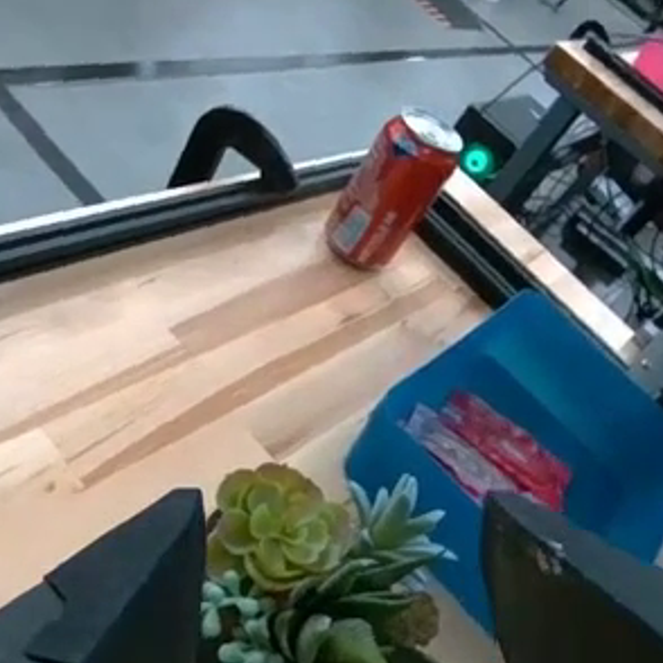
check: width of the succulent located at column 283, row 533 < 4 inches?
yes
Say the depth of the small plant located at column 316, row 605. (in inches) Roughly is fine. Just the number.
12
